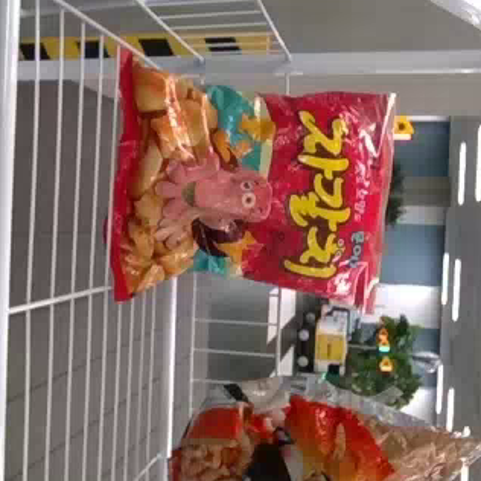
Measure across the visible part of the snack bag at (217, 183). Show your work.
Actual size ≈ 21.1 cm
Edges: (115, 176), (387, 195)
Apparent size = √((387 - 115)² + (195 - 176)²) = 273 px
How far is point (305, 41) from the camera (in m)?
1.512
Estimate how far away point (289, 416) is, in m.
0.392
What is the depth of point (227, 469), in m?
0.407
